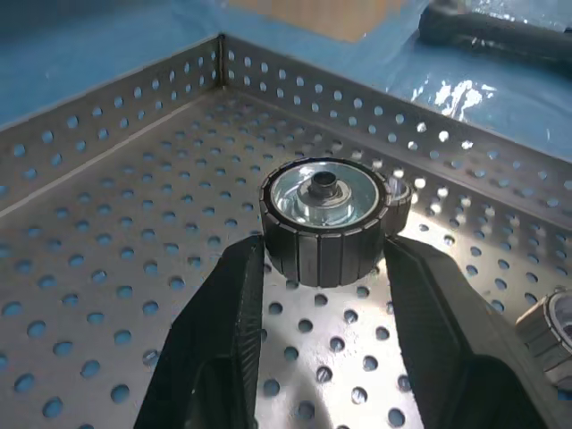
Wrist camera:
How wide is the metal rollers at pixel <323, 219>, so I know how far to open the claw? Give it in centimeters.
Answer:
approx. 3.5 cm
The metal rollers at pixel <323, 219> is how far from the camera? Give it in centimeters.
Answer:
approx. 9.8 cm
